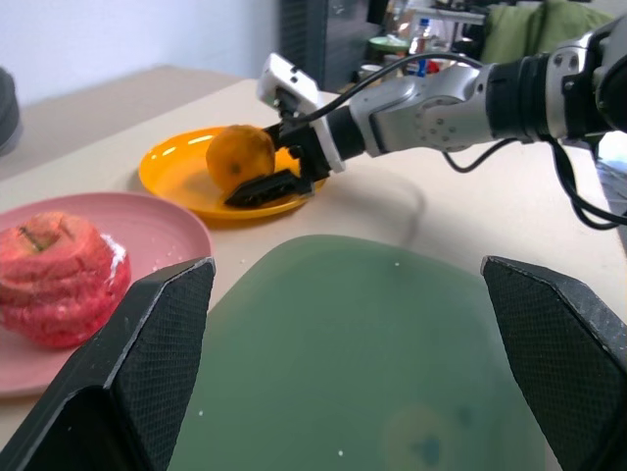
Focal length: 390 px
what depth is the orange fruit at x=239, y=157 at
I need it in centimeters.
36.3 centimeters.
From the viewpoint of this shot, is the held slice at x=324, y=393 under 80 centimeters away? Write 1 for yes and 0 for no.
Not in the image.
